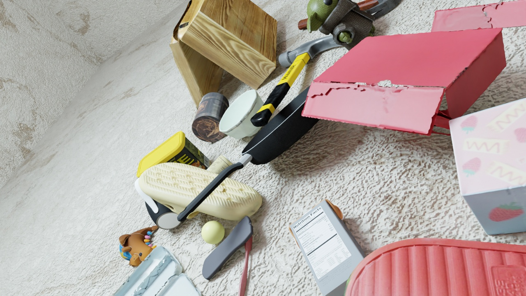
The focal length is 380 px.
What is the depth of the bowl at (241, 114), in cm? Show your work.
Opposite edges: (243, 93), (242, 138)
Actual size ≈ 9.9 cm
Size in the image = √((243 − 242)² + (138 − 93)²) = 45 px
Distance from the camera = focal length × actual size ÷ size in the image = 380 × 9.9 ÷ 45 = 83.6 cm
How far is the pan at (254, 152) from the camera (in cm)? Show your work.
Opposite edges: (177, 220), (303, 106)
Actual size ≈ 29.0 cm
Size in the image = √((303 − 177)² + (220 − 106)²) = 170 px
Distance from the camera = focal length × actual size ÷ size in the image = 380 × 29.0 ÷ 170 = 64.8 cm
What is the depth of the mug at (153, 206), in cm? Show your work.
Opposite edges: (134, 183), (179, 225)
Actual size ≈ 12.5 cm
Size in the image = √((179 − 134)² + (225 − 183)²) = 62 px
Distance from the camera = focal length × actual size ÷ size in the image = 380 × 12.5 ÷ 62 = 76.6 cm
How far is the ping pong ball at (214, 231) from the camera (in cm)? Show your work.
Opposite edges: (201, 232), (225, 232)
Actual size ≈ 4.2 cm
Size in the image = 225 − 201 = 24 px
Distance from the camera = focal length × actual size ÷ size in the image = 380 × 4.2 ÷ 24 = 66.5 cm
